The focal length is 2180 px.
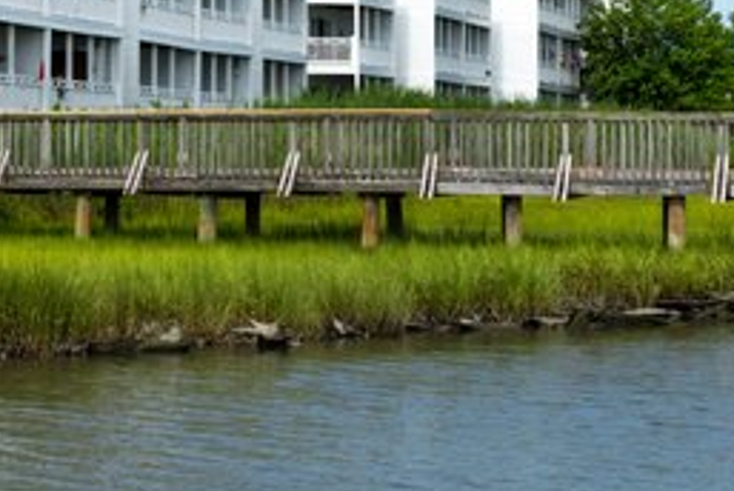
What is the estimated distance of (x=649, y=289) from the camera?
34257mm

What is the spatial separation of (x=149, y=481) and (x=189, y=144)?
60.7ft

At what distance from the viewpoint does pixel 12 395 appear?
25.3 meters

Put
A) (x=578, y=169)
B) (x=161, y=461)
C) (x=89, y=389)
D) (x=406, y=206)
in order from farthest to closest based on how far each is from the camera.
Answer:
(x=406, y=206), (x=578, y=169), (x=89, y=389), (x=161, y=461)

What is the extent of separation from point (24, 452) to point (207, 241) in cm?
1561

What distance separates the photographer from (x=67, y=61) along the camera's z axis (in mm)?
63254

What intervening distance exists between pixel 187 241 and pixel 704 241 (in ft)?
30.0

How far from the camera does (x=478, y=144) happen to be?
36945 mm

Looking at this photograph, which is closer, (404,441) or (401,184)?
(404,441)

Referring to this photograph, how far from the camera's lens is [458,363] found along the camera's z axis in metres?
28.2

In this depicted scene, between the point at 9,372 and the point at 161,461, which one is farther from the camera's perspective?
the point at 9,372

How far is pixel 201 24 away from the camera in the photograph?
73212 millimetres

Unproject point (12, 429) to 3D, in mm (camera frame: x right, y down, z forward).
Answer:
(-3624, 1884, 22687)

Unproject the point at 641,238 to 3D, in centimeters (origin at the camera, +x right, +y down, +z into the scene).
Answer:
(492, -12, 3893)

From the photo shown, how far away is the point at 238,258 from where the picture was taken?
107ft

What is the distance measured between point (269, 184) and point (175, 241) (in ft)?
6.32

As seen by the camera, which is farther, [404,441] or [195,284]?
[195,284]

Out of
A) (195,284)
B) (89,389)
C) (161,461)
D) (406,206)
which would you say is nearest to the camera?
(161,461)

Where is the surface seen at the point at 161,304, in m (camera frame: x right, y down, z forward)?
(-2.79, 0.79, 29.85)

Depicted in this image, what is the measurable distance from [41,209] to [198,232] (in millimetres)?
4900

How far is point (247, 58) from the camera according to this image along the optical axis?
3088 inches

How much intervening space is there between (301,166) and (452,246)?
3.16m

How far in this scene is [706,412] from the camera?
2397 cm
